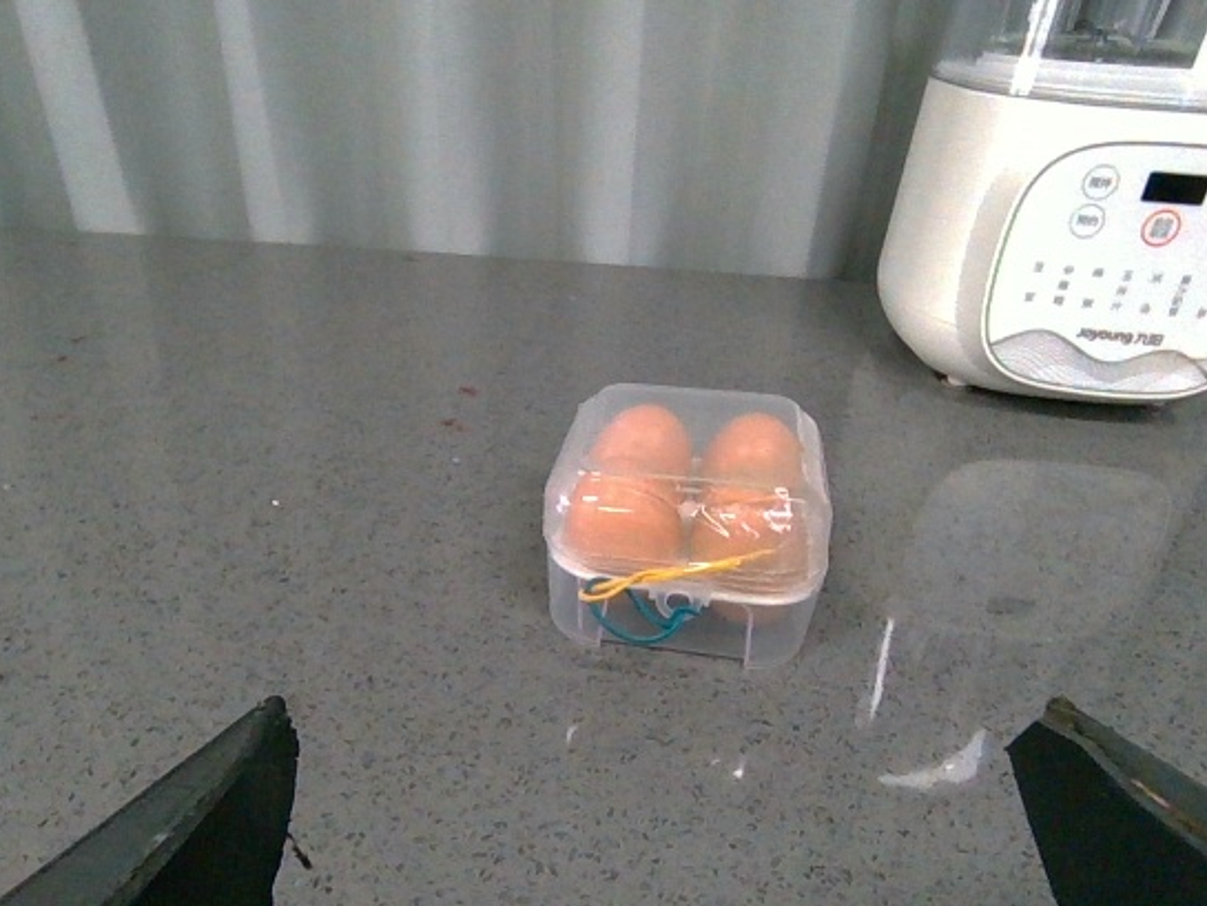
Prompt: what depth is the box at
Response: Approx. 30.4 centimeters.

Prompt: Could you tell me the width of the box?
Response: Approx. 9.9 centimeters.

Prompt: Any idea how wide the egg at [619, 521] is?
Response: Approx. 4.0 centimeters.

